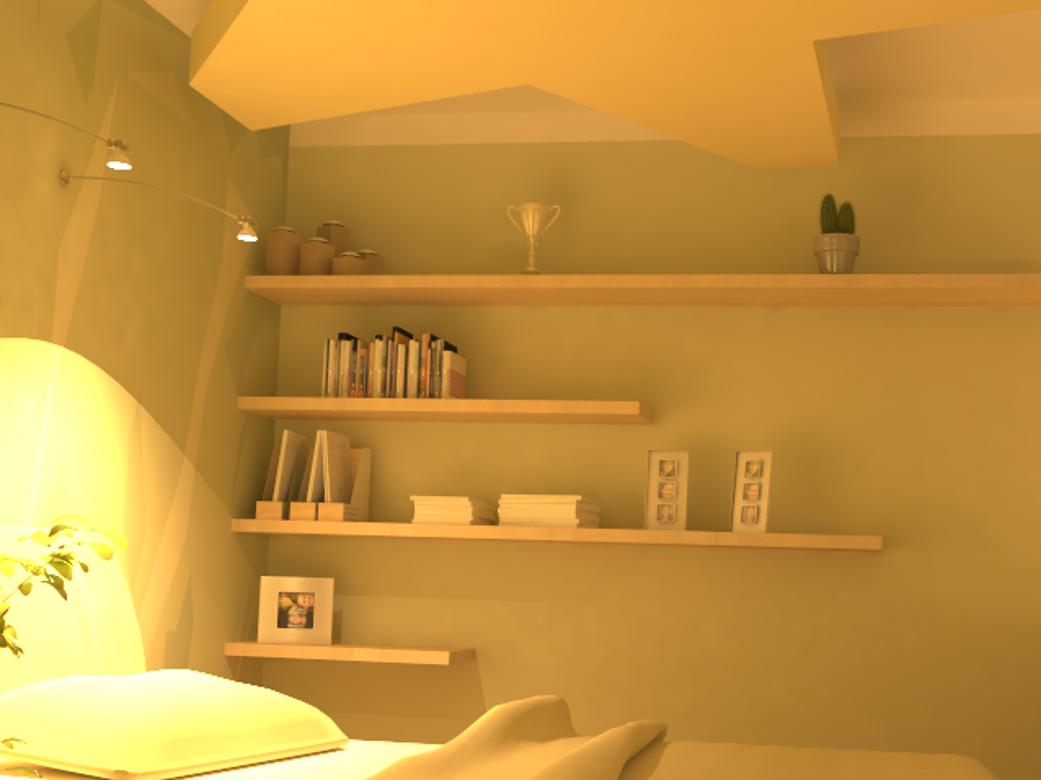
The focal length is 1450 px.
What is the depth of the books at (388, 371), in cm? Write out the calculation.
Edge pixels: (386, 338), (384, 397)
Actual size: about 19.7 cm
Size in pixels = sqrt((386 - 384)^2 + (397 - 338)^2) = 59 px
Depth = focal length * actual size / size in pixels = 1450 * 19.7 / 59 = 484.2 cm
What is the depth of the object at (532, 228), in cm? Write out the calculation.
Edge pixels: (533, 202), (533, 274)
Actual size: about 23.8 cm
Size in pixels = 274 - 202 = 72 px
Depth = focal length * actual size / size in pixels = 1450 * 23.8 / 72 = 479.3 cm
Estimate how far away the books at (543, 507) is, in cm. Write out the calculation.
Edge pixels: (499, 506), (600, 509)
Actual size: about 32.9 cm
Size in pixels = sqrt((600 - 499)^2 + (509 - 506)^2) = 101 px
Depth = focal length * actual size / size in pixels = 1450 * 32.9 / 101 = 472.3 cm
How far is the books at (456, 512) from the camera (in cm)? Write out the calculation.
Edge pixels: (415, 508), (496, 515)
Actual size: about 26.7 cm
Size in pixels = sqrt((496 - 415)^2 + (515 - 508)^2) = 81 px
Depth = focal length * actual size / size in pixels = 1450 * 26.7 / 81 = 478.0 cm
